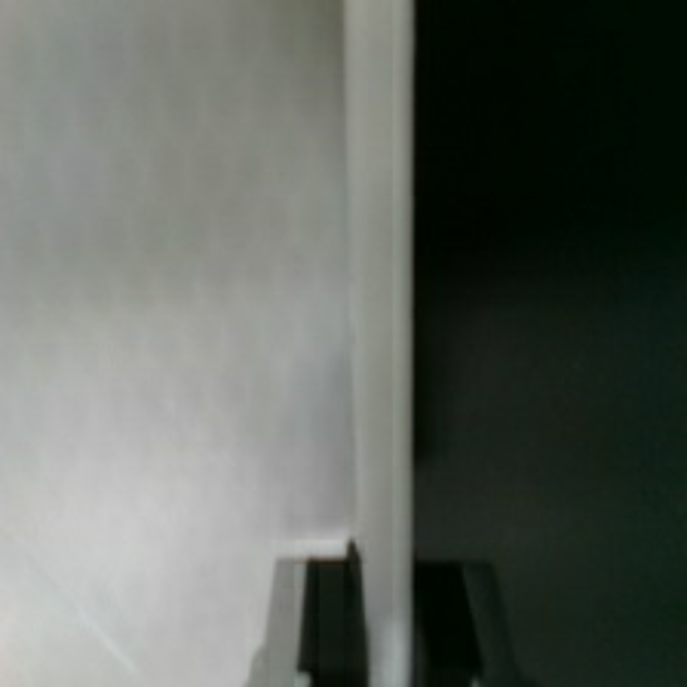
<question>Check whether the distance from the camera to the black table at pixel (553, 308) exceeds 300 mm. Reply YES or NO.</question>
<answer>NO</answer>
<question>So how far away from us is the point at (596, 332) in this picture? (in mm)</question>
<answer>Estimated at 112 mm.</answer>
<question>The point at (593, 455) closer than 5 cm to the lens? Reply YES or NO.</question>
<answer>NO</answer>
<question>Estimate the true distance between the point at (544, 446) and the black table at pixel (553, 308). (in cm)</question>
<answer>I get 2.0 cm.</answer>
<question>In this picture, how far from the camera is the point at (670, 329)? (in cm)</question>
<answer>The depth is 11.3 cm.</answer>
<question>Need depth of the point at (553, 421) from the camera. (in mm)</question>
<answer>About 117 mm.</answer>
